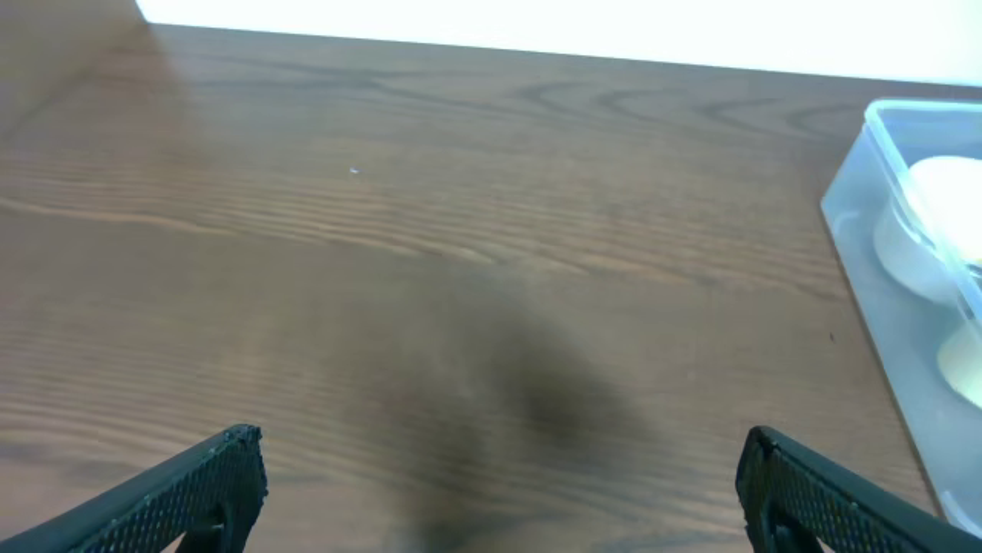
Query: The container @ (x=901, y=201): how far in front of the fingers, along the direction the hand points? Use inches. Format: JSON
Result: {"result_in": 9.4}
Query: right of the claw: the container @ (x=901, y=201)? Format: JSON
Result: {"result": true}
